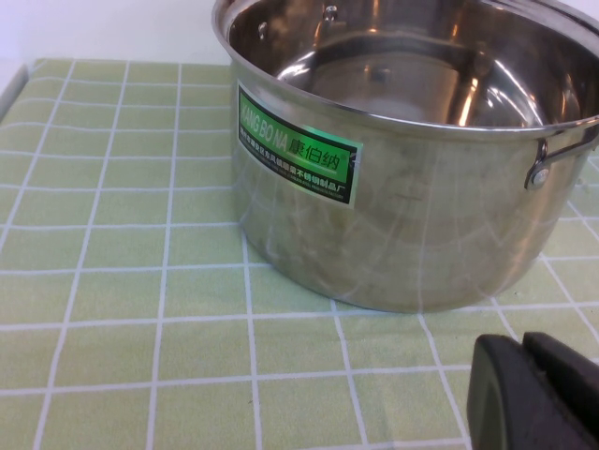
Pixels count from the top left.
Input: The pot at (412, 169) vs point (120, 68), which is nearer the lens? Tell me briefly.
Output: The pot at (412, 169), by the look of it.
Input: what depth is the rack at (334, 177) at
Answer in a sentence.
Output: I'd need a view that shows the rack, and this one doesn't.
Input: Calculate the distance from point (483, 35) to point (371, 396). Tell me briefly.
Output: approx 10.9 in
